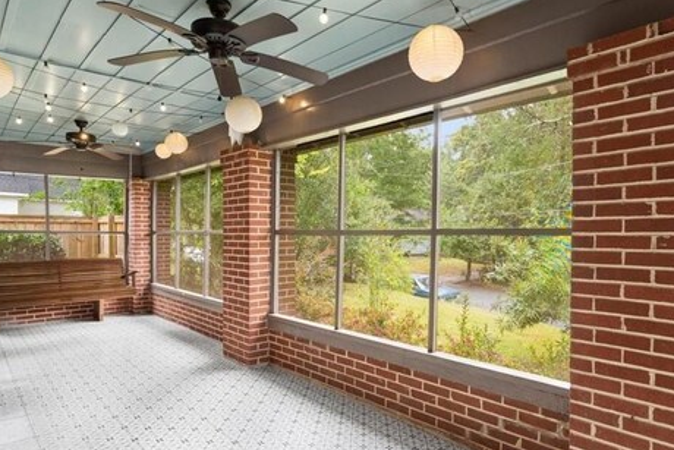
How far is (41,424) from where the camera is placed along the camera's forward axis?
10.7 ft

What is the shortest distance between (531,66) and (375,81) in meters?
1.30

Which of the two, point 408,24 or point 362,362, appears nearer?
point 408,24

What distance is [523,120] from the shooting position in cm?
331

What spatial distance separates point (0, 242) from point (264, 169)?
477cm

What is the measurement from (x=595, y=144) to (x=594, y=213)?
342 millimetres

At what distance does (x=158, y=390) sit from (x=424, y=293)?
2.51 metres

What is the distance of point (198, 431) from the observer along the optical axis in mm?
3110

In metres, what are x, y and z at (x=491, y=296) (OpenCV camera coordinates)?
(1.29, 0.60, 3.59)

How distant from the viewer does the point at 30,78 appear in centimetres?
406

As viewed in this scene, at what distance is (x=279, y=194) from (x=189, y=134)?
216 cm

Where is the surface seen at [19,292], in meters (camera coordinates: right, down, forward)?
(-4.28, 0.92, 6.08)

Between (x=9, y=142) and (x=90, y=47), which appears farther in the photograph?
(x=9, y=142)

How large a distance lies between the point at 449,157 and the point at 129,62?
2370 mm

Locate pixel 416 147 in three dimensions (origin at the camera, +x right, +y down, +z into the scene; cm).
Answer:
(71, -68, 387)

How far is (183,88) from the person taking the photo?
429 centimetres

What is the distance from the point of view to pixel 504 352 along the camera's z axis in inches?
137

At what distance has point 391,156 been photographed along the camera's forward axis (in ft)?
13.6

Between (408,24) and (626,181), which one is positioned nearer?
(626,181)

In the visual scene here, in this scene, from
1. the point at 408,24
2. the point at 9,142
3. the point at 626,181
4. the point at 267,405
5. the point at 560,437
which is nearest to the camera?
the point at 626,181

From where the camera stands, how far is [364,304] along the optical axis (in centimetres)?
436

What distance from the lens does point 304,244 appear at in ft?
15.8

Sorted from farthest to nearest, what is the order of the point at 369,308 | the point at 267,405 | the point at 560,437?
1. the point at 369,308
2. the point at 267,405
3. the point at 560,437
